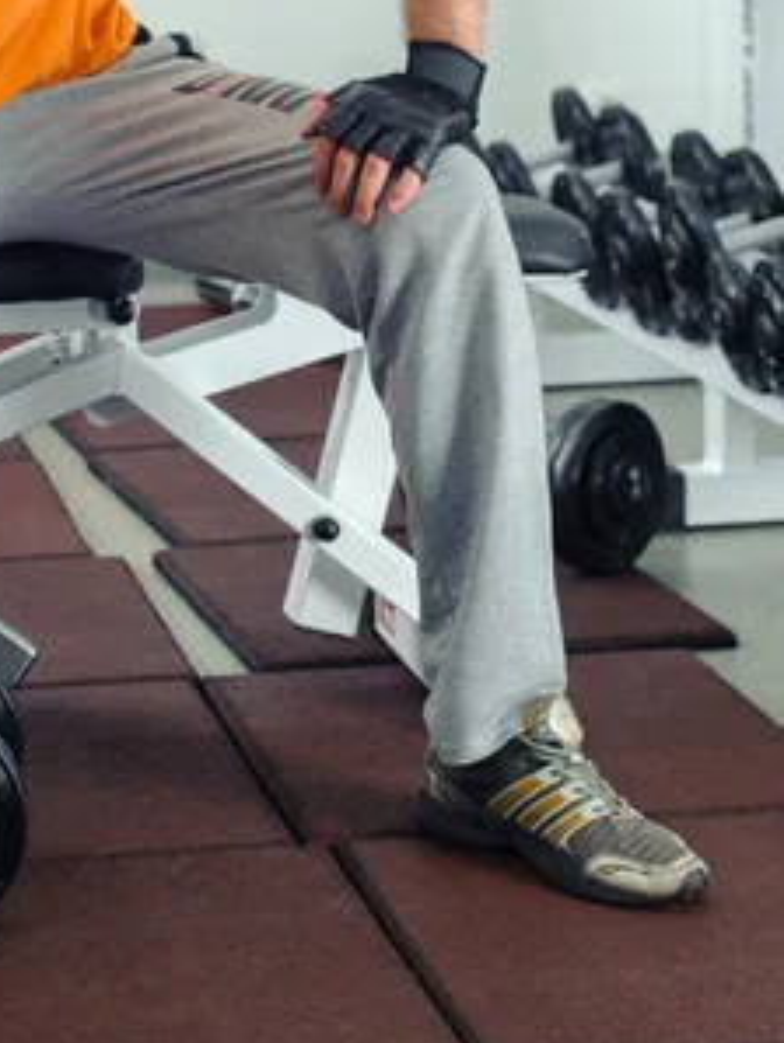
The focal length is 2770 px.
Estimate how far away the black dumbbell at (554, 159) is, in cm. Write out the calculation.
Edge pixels: (497, 185), (591, 111)
Physical size ≈ 14.6 cm
Size in pixels = √((591 - 497)² + (185 - 111)²) = 120 px
Depth = focal length × physical size / size in pixels = 2770 × 14.6 / 120 = 337.0 cm
